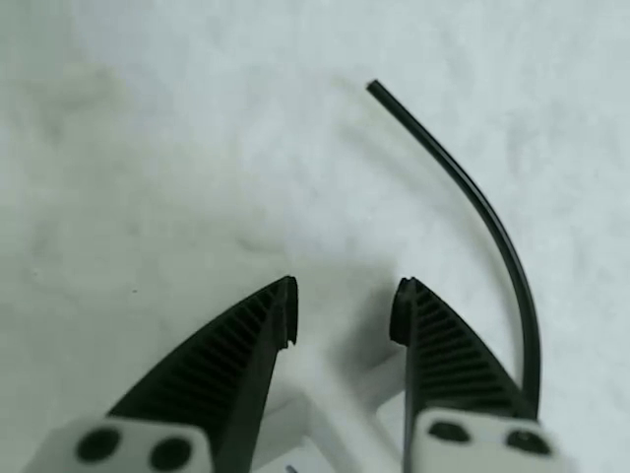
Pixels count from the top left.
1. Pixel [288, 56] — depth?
Depth: 130 millimetres.
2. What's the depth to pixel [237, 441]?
Roughly 86 millimetres.
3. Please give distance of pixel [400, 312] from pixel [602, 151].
Roughly 76 millimetres in a straight line.
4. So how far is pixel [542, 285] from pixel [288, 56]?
I'd say 101 millimetres.
